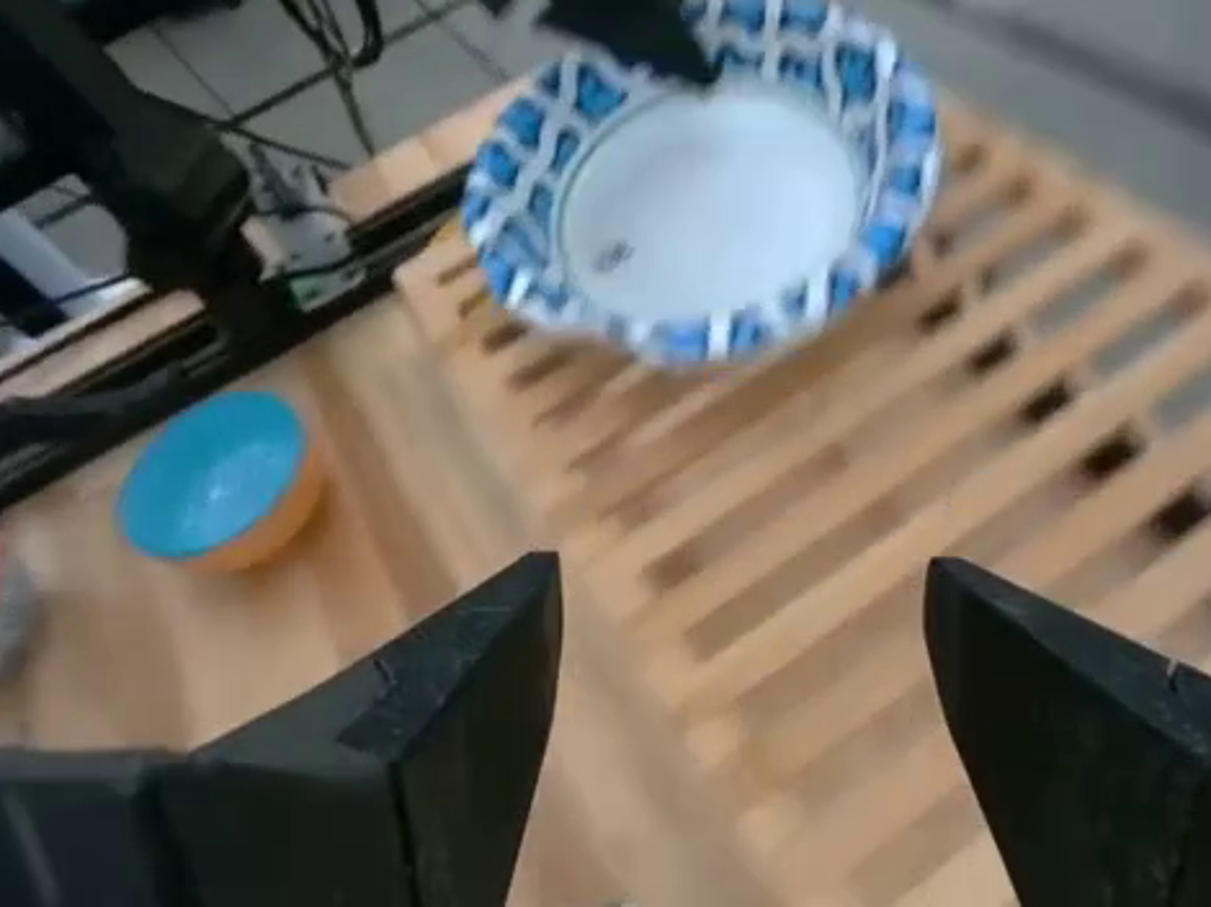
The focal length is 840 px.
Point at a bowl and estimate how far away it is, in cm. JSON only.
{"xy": [225, 483], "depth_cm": 54.8}
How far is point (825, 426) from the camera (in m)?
0.297
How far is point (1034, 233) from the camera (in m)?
0.329
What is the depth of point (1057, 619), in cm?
8.6
